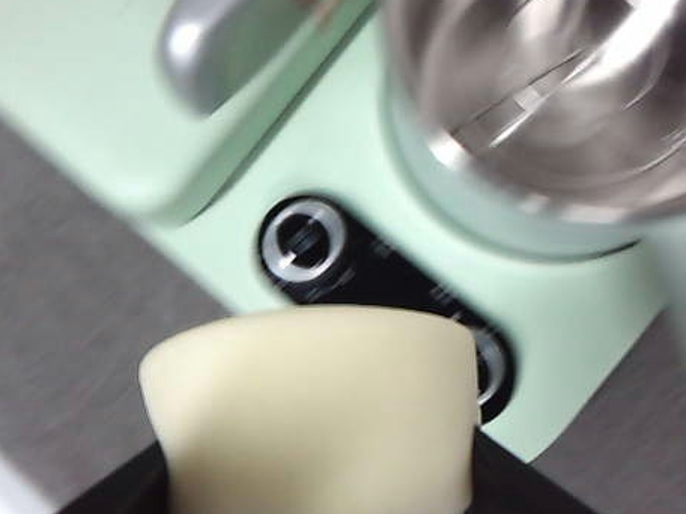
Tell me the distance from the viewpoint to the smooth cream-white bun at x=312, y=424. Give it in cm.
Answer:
9.4cm
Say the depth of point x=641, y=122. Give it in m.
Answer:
0.273m
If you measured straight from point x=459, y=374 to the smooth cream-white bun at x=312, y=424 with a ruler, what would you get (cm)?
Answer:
2.6cm
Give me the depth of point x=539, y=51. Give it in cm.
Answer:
27.6cm
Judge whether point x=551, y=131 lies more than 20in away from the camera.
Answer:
nope
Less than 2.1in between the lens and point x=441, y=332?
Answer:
nope
